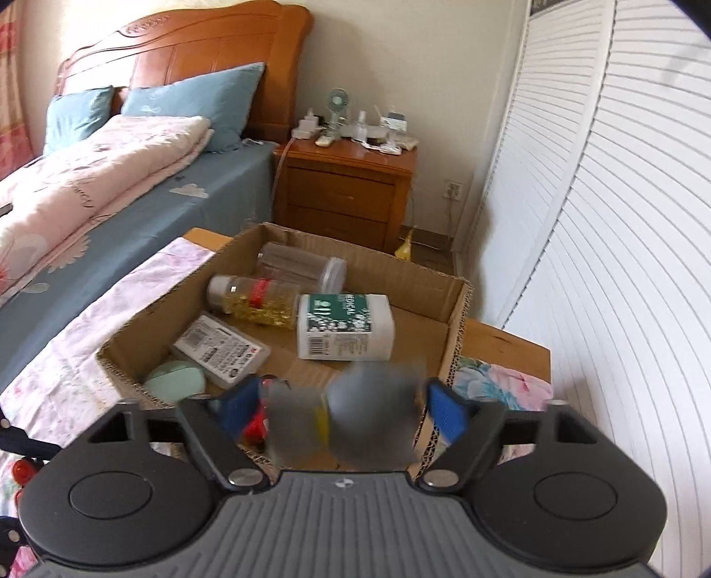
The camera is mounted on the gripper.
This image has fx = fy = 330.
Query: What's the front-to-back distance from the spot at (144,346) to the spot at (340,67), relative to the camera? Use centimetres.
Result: 83.0
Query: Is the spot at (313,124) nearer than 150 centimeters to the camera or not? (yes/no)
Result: yes
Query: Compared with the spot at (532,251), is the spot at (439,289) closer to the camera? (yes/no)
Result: yes
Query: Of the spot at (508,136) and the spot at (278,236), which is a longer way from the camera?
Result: spot at (508,136)
